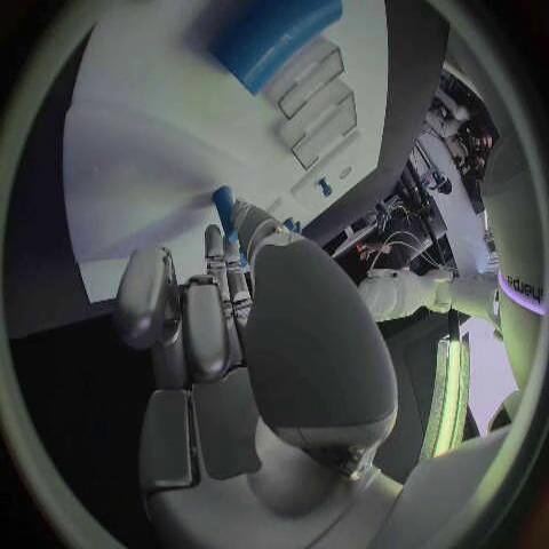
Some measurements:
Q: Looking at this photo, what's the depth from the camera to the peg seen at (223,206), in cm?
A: The peg seen at (223,206) is at a depth of 12.4 centimeters.
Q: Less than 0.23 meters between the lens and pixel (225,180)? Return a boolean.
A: True
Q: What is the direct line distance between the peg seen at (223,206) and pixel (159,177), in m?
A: The vector from the peg seen at (223,206) to pixel (159,177) has a length of 0.056 meters.
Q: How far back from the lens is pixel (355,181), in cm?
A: Seen from the camera, pixel (355,181) lies at a depth of 26.5 centimeters.
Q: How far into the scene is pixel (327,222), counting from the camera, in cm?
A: Pixel (327,222) lies at roughly 42.6 centimeters from the camera.
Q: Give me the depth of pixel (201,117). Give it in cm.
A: The camera sees pixel (201,117) at a depth of 7.4 centimeters.
